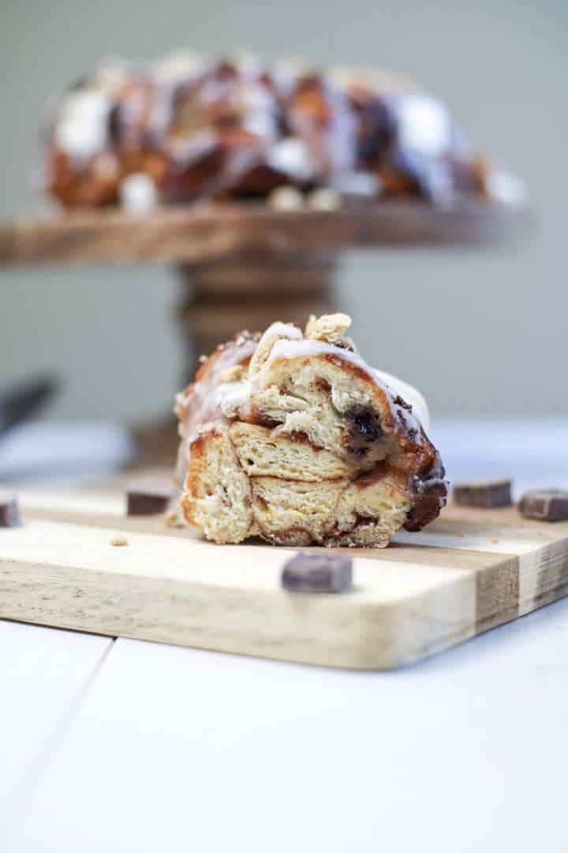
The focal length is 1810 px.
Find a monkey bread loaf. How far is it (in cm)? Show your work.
Position in the image: (303, 441)
Endpoints: (175, 408), (443, 480)
Apparent span = sqrt((443 - 175)^2 + (480 - 408)^2) = 278 px
True span ≈ 9.3 cm
Distance = focal length * true span / apparent span = 1810 * 9.3 / 278 = 60.6 cm
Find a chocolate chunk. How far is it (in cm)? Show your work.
Position in the image: (318, 573)
Endpoints: (282, 575), (351, 572)
Apparent span = sqrt((351 - 282)^2 + (575 - 572)^2) = 69 px
True span ≈ 2.0 cm
Distance = focal length * true span / apparent span = 1810 * 2.0 / 69 = 52.5 cm
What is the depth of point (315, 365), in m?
0.60
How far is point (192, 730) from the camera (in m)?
0.50
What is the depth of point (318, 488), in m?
0.60
